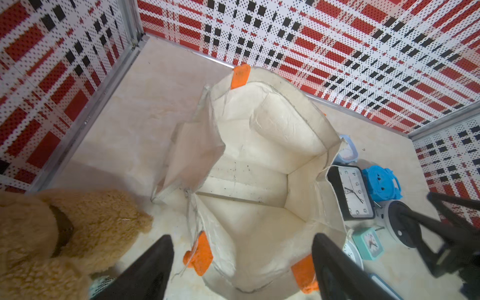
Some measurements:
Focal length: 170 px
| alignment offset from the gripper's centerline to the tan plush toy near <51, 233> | left by 21.9 cm, down by 8.2 cm |
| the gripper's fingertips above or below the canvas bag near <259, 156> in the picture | below |
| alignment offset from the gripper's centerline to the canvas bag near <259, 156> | right by 4.5 cm, down by 12.6 cm |
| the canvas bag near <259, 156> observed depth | 43.6 cm |
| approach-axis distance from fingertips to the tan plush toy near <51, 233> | 6.9 cm |
